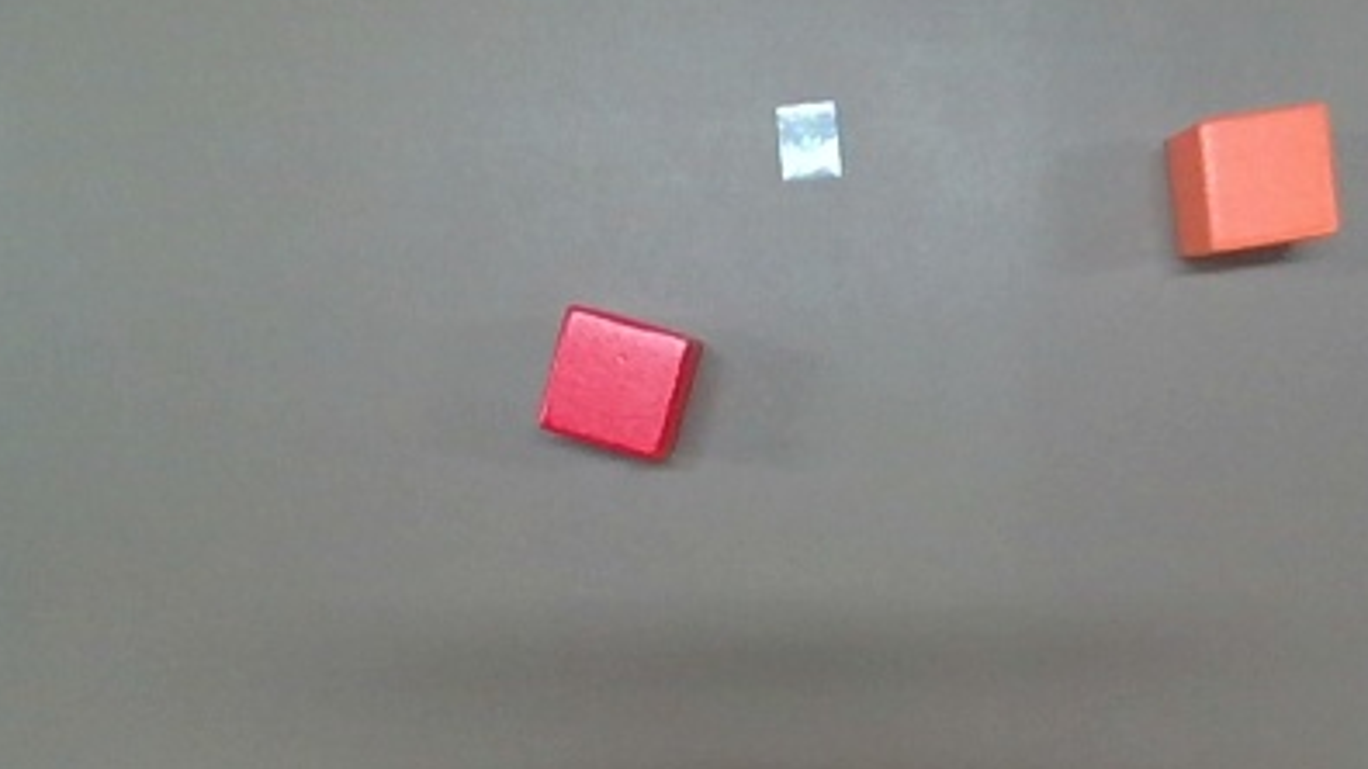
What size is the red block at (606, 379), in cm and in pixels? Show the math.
True size ≈ 5.2 cm
Edge pixels: (553, 365), (683, 401)
Size in the image = √((683 − 553)² + (401 − 365)²) = 135 px
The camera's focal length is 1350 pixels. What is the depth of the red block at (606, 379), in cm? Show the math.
Depth = focal length × true size ÷ size in the image = 1350 × 5.2 ÷ 135 = 52.0 cm
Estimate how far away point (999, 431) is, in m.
0.567
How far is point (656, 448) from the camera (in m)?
0.518
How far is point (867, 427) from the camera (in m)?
0.566
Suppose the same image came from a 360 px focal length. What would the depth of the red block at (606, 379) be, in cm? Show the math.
Depth = focal length × true size ÷ size in the image = 360 × 5.2 ÷ 135 = 13.9 cm
